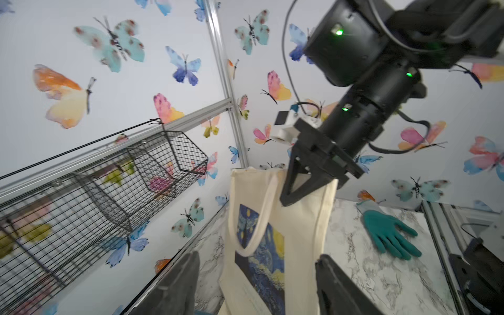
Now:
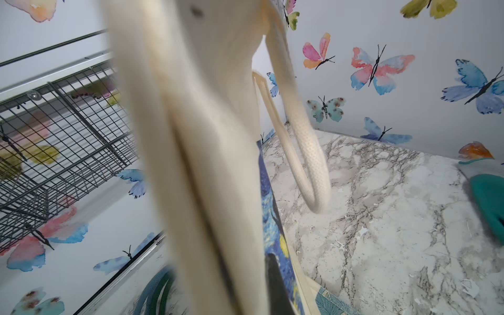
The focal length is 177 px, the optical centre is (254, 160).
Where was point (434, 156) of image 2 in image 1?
[343, 201]
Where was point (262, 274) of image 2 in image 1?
moved
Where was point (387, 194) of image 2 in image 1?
hidden
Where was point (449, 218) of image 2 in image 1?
[355, 241]
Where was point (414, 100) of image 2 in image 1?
hidden
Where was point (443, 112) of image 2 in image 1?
hidden
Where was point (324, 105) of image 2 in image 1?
hidden
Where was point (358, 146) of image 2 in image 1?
hidden
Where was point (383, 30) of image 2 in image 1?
hidden
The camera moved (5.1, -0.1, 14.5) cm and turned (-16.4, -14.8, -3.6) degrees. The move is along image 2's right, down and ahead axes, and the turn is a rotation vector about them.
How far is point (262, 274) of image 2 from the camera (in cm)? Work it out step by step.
In image 1: it moved, so can't triangulate
Depth ≈ 6.4 cm
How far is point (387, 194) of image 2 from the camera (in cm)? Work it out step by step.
In image 1: hidden, so can't triangulate
Depth ≈ 41.7 cm
